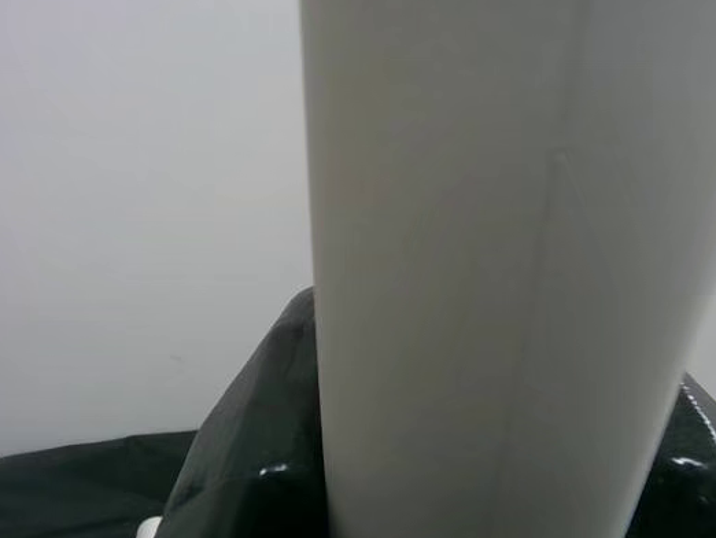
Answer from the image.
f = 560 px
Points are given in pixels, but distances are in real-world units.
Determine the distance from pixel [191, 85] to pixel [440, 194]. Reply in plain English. Around 15.8 inches.
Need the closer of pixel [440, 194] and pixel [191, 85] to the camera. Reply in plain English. The closer one is pixel [440, 194].
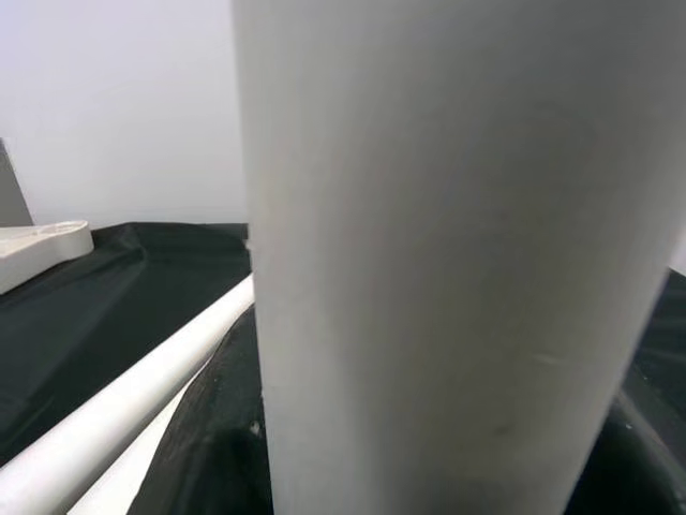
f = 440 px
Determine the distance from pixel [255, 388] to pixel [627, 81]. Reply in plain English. Around 2.4 inches.
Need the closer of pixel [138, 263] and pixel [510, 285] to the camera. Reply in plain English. The closer one is pixel [510, 285].
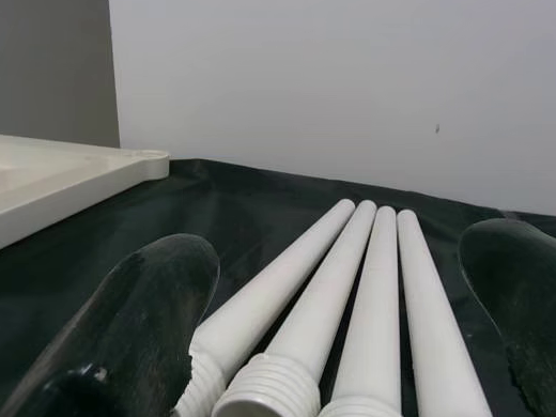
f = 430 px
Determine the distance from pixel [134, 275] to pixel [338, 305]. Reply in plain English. Around 9.8 inches.
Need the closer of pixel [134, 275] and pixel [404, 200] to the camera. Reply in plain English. The closer one is pixel [134, 275].
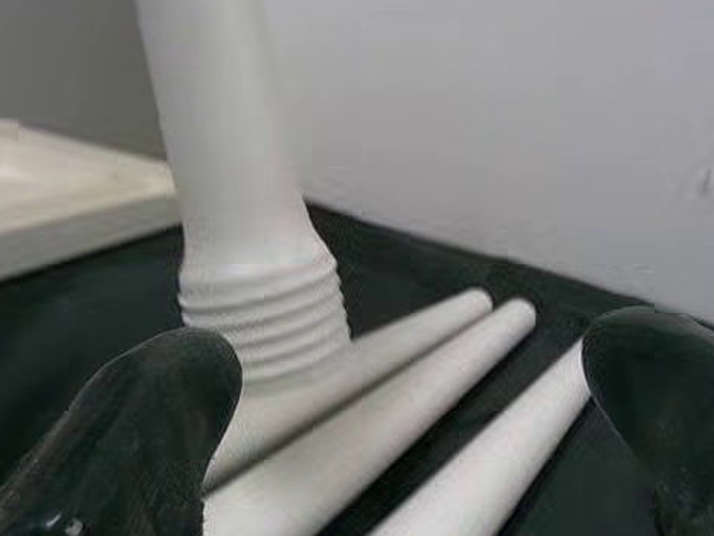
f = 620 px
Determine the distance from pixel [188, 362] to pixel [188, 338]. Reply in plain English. Around 0.3 inches.
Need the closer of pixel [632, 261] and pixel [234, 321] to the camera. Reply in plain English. The closer one is pixel [234, 321].
